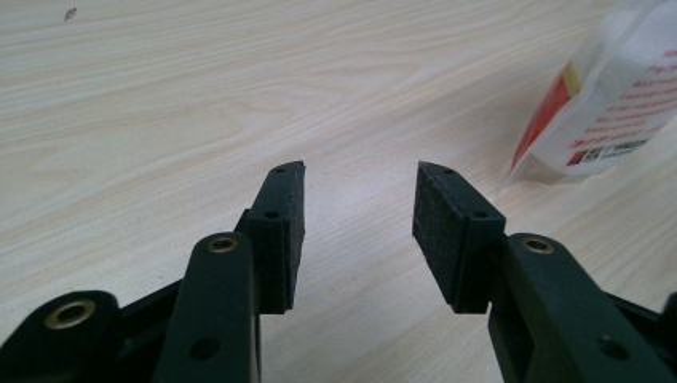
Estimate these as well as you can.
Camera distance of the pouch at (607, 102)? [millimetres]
128

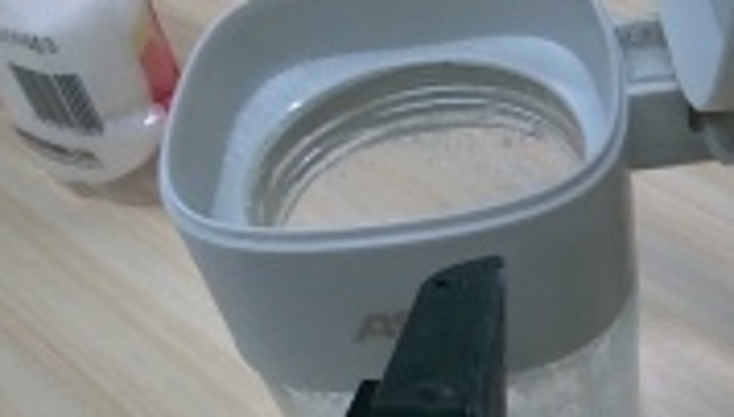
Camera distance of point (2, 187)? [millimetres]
334

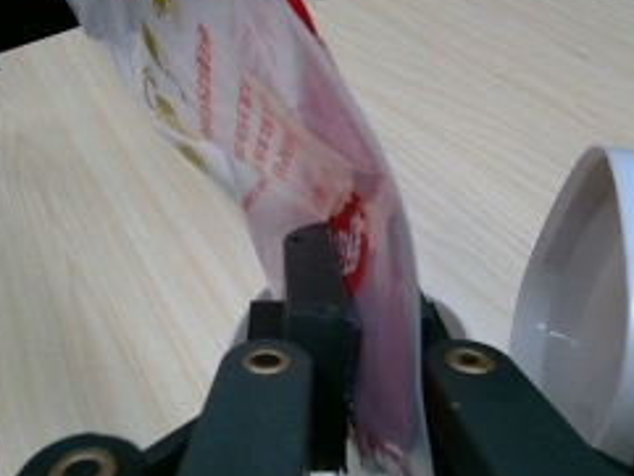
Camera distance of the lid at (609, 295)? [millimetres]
145

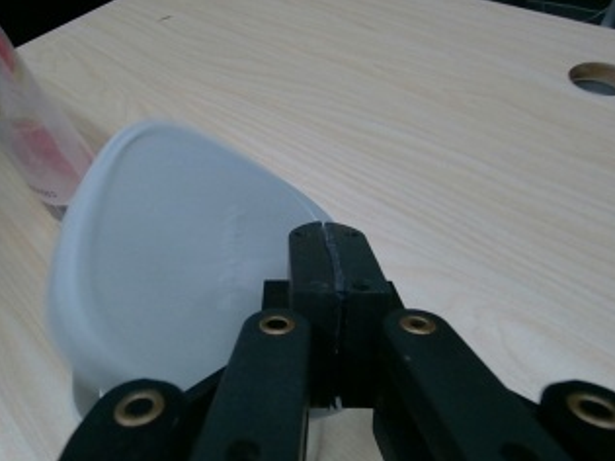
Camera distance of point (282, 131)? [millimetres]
354

